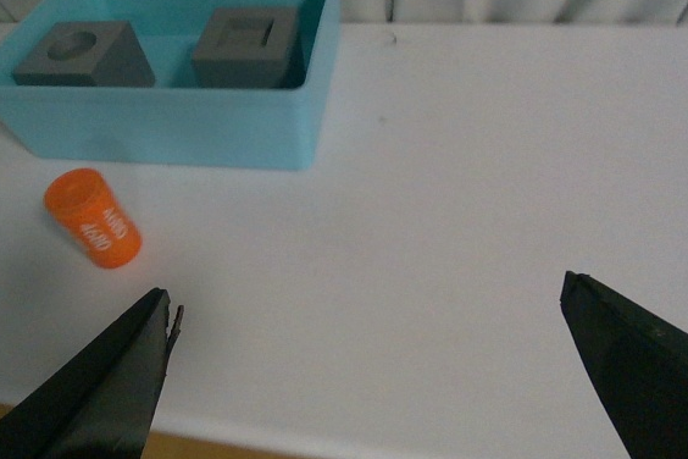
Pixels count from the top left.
Tell me whether the jaws would still fall short of the orange cylinder once pushed 34 centimeters along their axis.
(A) Yes (B) No
Answer: (B)
Exercise: find the lateral displacement from the fingertips to the orange cylinder.
(A) right: 17.4 centimeters (B) left: 17.4 centimeters
Answer: (B)
